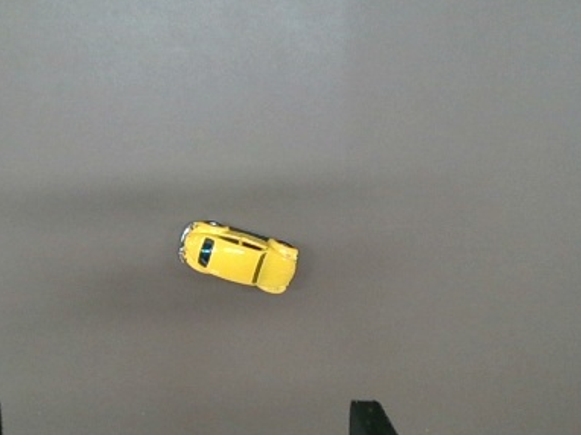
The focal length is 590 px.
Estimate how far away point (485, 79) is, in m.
0.539
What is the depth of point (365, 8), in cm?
52.4
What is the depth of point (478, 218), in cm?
56.3
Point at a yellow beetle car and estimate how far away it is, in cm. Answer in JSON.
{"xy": [238, 256], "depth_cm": 52.3}
